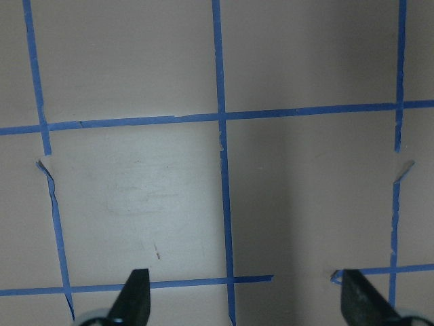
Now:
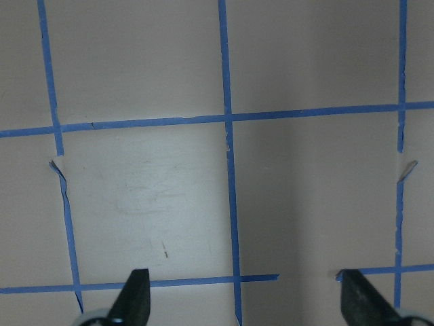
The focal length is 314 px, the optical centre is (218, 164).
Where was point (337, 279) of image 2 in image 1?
[332, 280]
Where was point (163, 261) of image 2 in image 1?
[155, 263]
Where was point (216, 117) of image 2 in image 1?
[209, 115]
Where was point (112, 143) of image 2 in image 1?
[102, 142]
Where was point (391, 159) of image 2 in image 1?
[388, 159]
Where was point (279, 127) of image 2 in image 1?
[273, 126]
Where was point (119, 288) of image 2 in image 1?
[110, 290]
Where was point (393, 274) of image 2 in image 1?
[388, 275]
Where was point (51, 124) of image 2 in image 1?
[37, 123]
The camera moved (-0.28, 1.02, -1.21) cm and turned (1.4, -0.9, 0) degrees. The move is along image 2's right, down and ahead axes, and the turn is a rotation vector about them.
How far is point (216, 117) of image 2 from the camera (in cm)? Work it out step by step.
Match in image 1: (209, 115)
Lens distortion: small
Corrected for the turn = (209, 115) rotated by (-1.4, 0.9, 0) degrees = (214, 123)
Parallax in y = 123 - 117 = 6 px, too small to triangulate
Depth by eye ≈ 43.8 cm
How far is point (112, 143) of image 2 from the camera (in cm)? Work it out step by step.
Match in image 1: (102, 142)
Lens distortion: small
Corrected for the turn = (102, 142) rotated by (-1.4, 0.9, 0) degrees = (108, 150)
Parallax in y = 150 - 143 = 7 px, too small to triangulate
Depth by eye ≈ 44.4 cm
